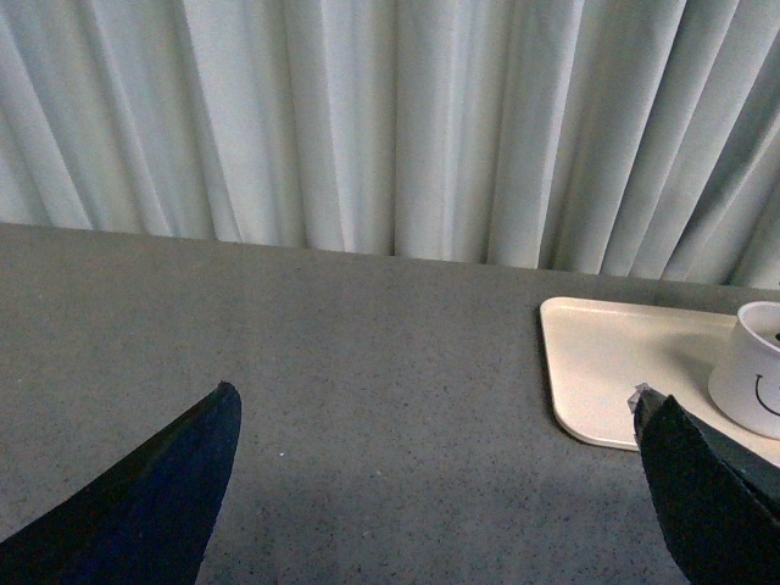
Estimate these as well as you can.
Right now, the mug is 42 cm from the gripper tips.
